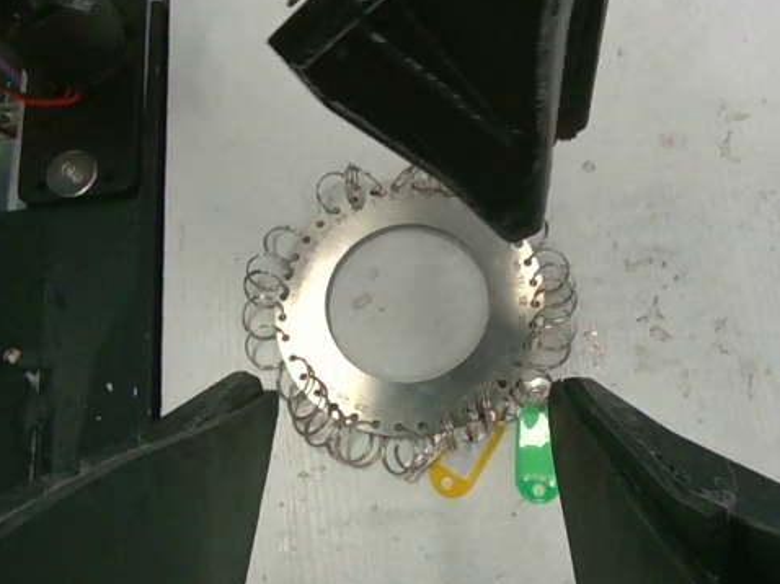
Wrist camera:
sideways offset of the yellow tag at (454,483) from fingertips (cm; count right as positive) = 1.9
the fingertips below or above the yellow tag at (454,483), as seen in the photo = above
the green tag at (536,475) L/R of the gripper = right
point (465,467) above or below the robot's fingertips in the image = below
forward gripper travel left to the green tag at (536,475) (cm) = 7.4
